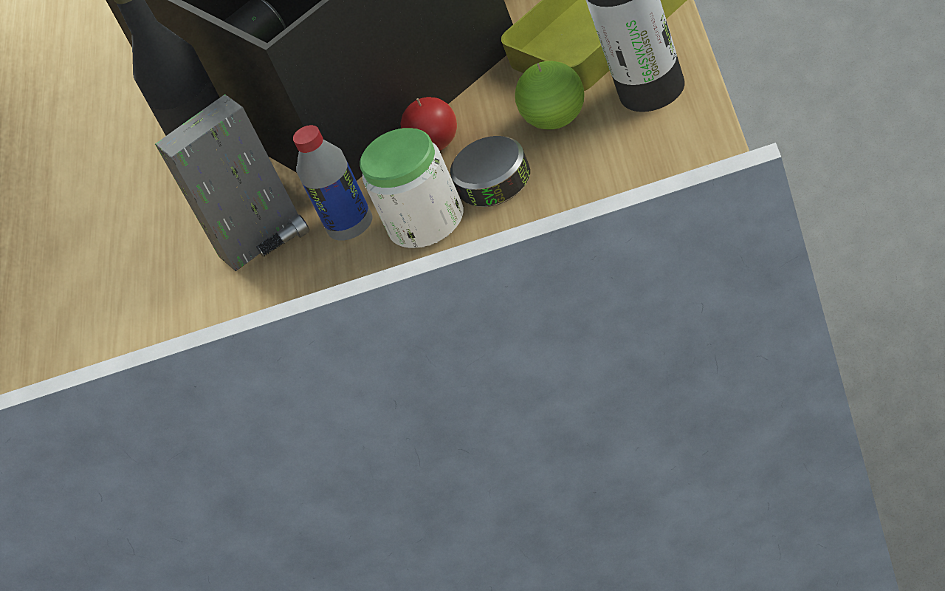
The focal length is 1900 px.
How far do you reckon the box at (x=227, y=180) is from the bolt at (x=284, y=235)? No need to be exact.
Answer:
0.1 meters
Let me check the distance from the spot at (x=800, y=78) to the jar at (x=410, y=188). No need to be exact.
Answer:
1.5 meters
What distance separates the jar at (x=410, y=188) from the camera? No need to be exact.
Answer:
2.0 meters
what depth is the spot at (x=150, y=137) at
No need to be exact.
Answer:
2.4 meters
